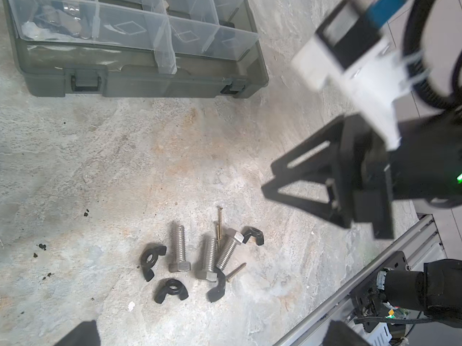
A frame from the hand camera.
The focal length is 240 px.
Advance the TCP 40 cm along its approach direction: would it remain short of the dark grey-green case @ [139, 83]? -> No.
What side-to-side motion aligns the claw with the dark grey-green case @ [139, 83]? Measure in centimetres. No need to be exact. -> left by 8
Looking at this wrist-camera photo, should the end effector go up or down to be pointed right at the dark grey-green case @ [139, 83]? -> up
